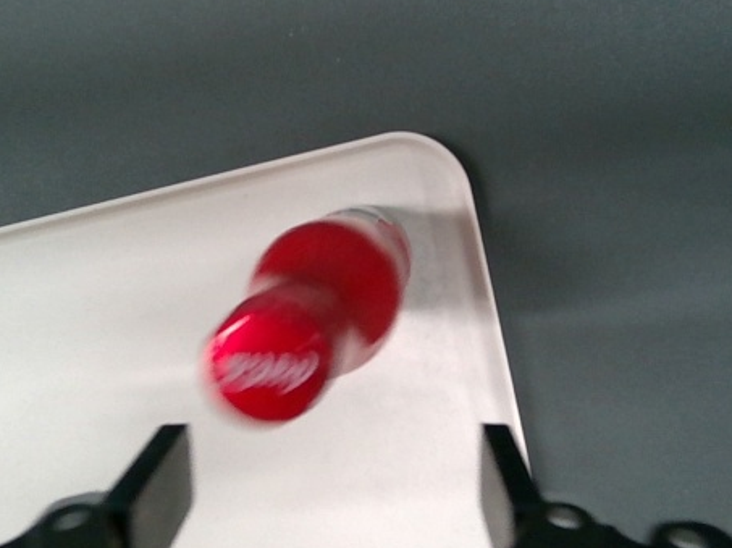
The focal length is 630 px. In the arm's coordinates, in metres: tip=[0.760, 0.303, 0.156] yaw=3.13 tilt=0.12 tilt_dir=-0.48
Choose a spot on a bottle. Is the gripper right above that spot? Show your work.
Bottle: pixel (317, 312)
Spot straight below the gripper: (356, 378)
Error right in the picture ~ -0.006 m
Error up in the picture ~ 0.030 m
Picture right, in the arm's axes = (cos(yaw), sin(yaw)) = (cos(3.13), sin(3.13)) = (-1.000, 0.012)
Picture up, in the arm's axes = (-sin(yaw), cos(yaw)) = (-0.012, -1.000)
Move = error right * picture right + error up * picture up = -0.006 * (-1.000, 0.012) + 0.030 * (-0.012, -1.000) = (0.006, -0.030) m
Target = tip + move = (0.760, 0.303) + (0.006, -0.030) = (0.766, 0.273) m
Length of the move = sqrt(0.006**2 + (-0.030)**2) = 0.031 m
Lined up (within 0.02 m)? 0.031 >= 0.02, so no
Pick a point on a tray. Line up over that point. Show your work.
Tray: pixel (15, 358)
Spot straight below the gripper: (356, 378)
Error right in the picture ~ -0.202 m
Error up in the picture ~ -0.025 m (as if seen from straight overhead; perspective puts the point's pixel above the landing spot)
Picture right, in the arm's axes = (cos(yaw), sin(yaw)) = (cos(3.13), sin(3.13)) = (-1.000, 0.012)
Picture up, in the arm's axes = (-sin(yaw), cos(yaw)) = (-0.012, -1.000)
Move = error right * picture right + error up * picture up = -0.202 * (-1.000, 0.012) + (-0.025) * (-0.012, -1.000) = (0.202, 0.023) m
Target = tip + move = (0.760, 0.303) + (0.202, 0.023) = (0.962, 0.326) m
Length of the move = sqrt(0.202**2 + 0.023**2) = 0.203 m
Lined up before moving (within 0.02 m)? 0.203 >= 0.02, so no
